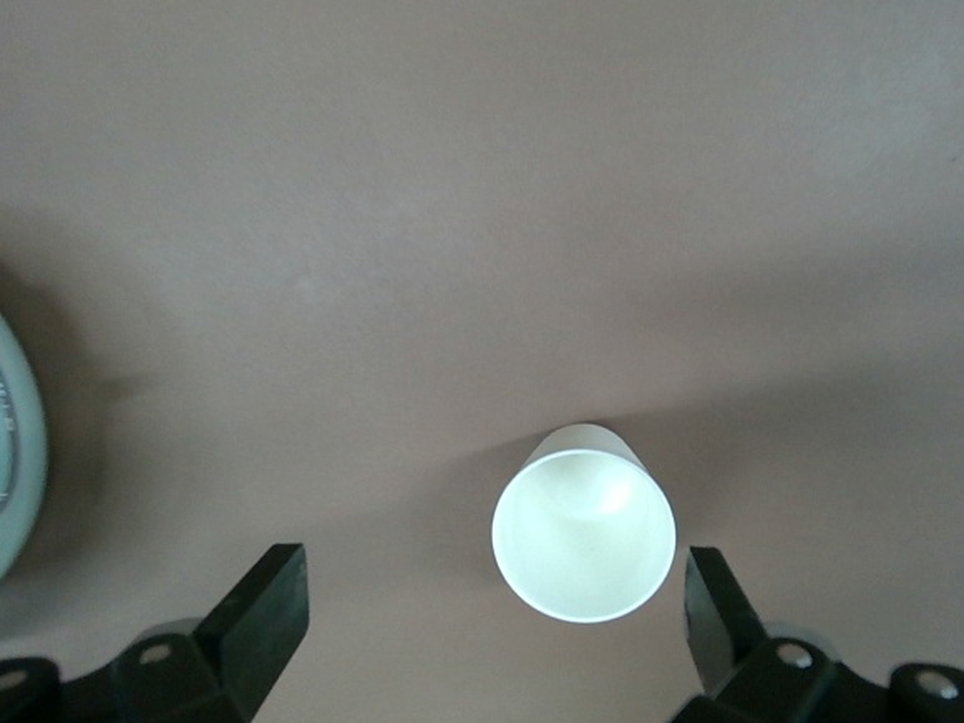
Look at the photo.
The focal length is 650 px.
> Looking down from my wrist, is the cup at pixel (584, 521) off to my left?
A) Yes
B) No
B
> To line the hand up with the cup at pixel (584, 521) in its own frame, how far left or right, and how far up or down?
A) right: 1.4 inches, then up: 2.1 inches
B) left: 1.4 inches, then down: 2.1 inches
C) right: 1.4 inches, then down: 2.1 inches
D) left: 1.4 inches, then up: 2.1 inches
C
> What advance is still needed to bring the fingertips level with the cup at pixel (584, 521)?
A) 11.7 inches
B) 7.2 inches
B
